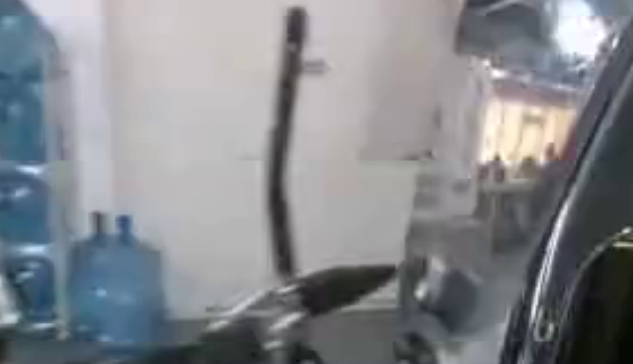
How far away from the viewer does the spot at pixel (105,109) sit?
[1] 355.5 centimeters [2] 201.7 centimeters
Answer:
[1]
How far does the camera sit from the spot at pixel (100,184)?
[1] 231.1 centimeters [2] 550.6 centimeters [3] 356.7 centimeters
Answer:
[3]
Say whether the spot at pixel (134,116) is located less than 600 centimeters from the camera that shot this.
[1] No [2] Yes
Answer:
[2]
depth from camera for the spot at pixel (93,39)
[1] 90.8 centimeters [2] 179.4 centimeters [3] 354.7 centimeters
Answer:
[3]
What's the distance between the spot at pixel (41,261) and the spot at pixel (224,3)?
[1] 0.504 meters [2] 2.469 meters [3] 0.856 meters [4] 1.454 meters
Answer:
[4]
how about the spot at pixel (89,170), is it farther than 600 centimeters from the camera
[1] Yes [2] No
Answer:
[2]
